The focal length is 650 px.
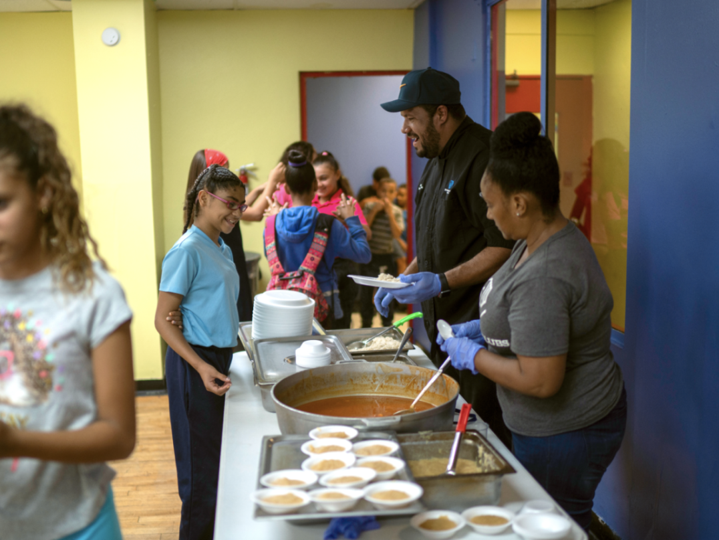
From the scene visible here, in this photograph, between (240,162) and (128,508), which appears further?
(240,162)

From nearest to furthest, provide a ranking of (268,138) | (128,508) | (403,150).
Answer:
(128,508), (268,138), (403,150)

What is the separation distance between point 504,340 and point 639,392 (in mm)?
1003

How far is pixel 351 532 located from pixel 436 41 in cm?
403

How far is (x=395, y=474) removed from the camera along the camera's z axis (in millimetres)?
1121

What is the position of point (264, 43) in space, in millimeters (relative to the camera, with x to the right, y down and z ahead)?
(-712, -1696, 4884)

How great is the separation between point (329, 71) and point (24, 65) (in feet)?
7.26

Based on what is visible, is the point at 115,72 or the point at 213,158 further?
the point at 115,72

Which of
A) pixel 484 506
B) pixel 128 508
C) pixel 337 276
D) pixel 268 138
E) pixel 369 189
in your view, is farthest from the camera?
pixel 369 189

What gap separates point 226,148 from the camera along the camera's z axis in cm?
494

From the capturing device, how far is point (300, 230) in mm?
3059

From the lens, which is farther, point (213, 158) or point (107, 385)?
point (213, 158)

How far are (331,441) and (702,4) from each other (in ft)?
5.06

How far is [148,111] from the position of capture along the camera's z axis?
4403 millimetres

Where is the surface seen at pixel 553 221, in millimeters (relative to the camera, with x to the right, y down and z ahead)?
(415, -103, 1381)

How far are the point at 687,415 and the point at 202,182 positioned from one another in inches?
63.5

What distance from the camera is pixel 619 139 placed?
8.30 ft

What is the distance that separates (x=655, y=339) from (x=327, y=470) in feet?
4.46

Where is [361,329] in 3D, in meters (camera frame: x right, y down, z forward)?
(0.01, 0.22, 2.43)

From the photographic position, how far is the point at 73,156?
484 centimetres

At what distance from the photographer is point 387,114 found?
7.55 metres

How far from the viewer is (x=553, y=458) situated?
1.41 m

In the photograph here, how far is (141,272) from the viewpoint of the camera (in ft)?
14.7
